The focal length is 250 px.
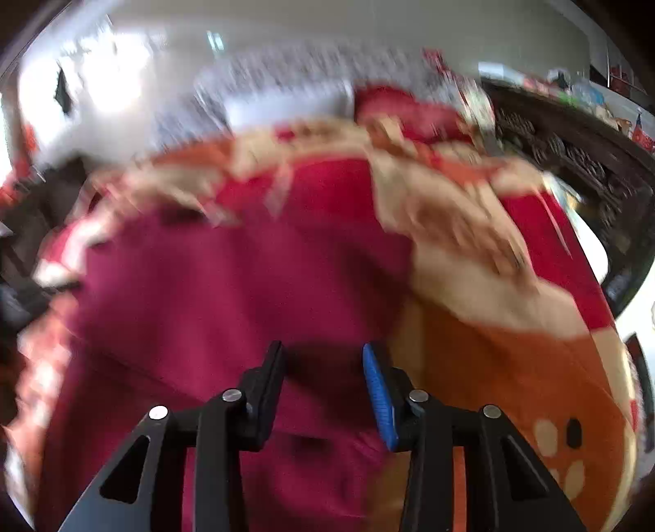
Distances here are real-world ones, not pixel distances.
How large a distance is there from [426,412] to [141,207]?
1.429 ft

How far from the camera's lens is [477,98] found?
0.604 meters

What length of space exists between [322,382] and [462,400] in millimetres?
106

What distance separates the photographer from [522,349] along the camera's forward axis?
164 millimetres

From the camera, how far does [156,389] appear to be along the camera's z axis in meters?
0.137

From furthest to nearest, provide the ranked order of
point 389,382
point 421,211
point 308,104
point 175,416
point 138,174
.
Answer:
point 308,104
point 138,174
point 421,211
point 389,382
point 175,416

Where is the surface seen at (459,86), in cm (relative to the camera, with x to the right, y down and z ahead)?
(49.9, -71.3, 60.1)

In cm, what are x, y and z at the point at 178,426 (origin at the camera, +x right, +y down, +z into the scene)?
(-4.9, 4.9, 6.4)

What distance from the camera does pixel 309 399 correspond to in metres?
0.124

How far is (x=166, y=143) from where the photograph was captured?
2.339ft

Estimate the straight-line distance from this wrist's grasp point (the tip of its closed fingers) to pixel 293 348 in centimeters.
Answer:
1.8

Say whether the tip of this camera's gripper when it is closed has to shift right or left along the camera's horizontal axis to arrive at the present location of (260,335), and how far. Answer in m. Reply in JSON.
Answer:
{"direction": "left", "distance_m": 0.037}

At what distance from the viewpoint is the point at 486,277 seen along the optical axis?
205mm

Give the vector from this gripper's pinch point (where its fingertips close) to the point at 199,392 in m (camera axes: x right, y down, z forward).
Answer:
(-0.076, 0.031, 0.001)

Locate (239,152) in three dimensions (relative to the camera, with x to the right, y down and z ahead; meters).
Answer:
(-0.161, -0.250, 0.422)

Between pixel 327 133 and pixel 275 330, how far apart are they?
39.9cm

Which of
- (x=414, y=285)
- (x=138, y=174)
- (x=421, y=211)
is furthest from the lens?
(x=138, y=174)

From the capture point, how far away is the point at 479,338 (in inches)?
6.51

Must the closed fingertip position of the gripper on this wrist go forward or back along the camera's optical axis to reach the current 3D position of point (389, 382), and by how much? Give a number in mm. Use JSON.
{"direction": "back", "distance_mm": 40}

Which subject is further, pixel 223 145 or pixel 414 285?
pixel 223 145

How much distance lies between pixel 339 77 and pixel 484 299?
31.90 inches

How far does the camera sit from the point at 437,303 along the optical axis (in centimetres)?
17.7

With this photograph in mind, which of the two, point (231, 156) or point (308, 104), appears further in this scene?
point (308, 104)

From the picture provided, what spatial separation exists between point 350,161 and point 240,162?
8.53 inches

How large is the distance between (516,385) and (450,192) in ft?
0.921

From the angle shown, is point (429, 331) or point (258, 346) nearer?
point (258, 346)

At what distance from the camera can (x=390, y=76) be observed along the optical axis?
60.4cm
